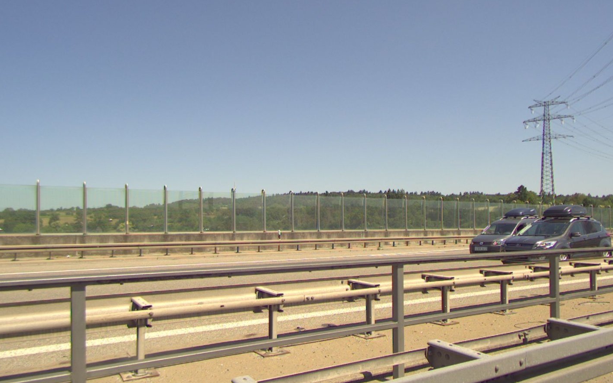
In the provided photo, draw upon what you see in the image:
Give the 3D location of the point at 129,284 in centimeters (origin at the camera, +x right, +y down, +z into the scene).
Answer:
(-434, 220, 1017)

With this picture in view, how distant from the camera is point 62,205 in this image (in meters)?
20.1

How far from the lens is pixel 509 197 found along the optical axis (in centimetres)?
4051

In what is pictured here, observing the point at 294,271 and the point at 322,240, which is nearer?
the point at 294,271

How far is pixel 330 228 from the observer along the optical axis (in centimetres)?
2865

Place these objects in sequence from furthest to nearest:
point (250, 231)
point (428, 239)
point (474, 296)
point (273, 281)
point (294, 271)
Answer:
point (428, 239)
point (250, 231)
point (294, 271)
point (273, 281)
point (474, 296)

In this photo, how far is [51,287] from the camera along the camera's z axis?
985 centimetres

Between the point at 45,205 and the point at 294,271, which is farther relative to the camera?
the point at 45,205

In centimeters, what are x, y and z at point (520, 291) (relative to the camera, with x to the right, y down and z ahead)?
(411, 185, 833)

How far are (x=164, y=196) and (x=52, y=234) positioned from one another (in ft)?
18.6

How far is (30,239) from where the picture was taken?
62.9 ft

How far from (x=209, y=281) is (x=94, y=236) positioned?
12924 millimetres

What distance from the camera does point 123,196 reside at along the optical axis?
2163 cm

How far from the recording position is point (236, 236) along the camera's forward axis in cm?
2485

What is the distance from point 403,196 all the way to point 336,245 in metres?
7.95

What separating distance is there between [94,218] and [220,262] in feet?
28.2

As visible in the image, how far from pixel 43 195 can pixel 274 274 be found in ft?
45.4

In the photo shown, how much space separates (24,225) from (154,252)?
6003 millimetres

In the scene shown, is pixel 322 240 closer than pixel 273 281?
No

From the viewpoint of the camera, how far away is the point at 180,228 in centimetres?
2318

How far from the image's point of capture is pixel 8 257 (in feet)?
59.6

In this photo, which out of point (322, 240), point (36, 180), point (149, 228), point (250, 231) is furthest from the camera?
point (322, 240)

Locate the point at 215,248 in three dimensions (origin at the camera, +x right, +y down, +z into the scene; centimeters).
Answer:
(-515, 312, 2368)
